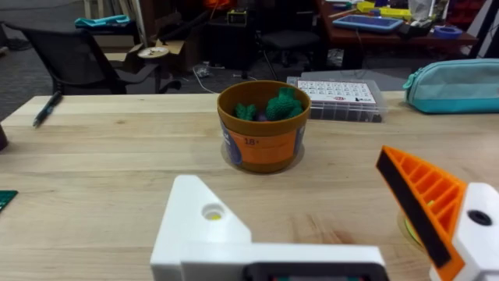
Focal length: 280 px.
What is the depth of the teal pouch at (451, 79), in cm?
55.5
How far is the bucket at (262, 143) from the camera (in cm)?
39.8
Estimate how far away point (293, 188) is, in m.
0.413
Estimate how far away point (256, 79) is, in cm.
285.8
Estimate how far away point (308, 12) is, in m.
2.744
